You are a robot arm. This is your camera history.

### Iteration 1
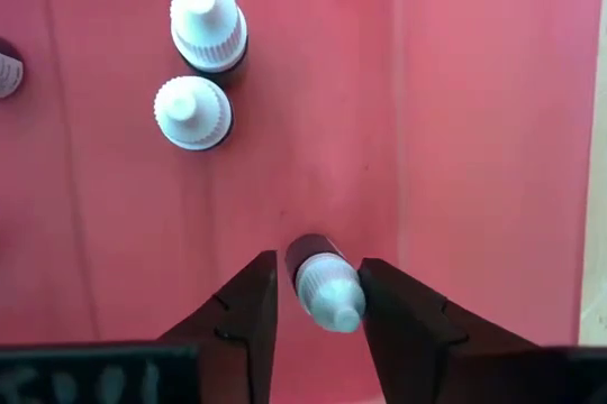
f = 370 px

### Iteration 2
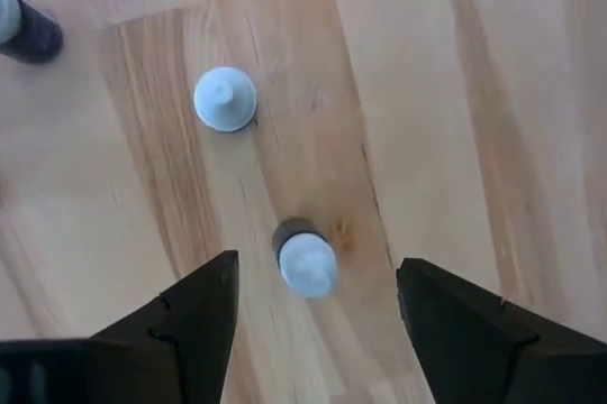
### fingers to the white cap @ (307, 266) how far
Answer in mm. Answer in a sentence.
The gap from the gripper tips to the white cap @ (307, 266) is around 7 millimetres.

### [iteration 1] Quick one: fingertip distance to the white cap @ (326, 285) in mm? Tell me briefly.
Distance from the fingertips to the white cap @ (326, 285): 18 millimetres.

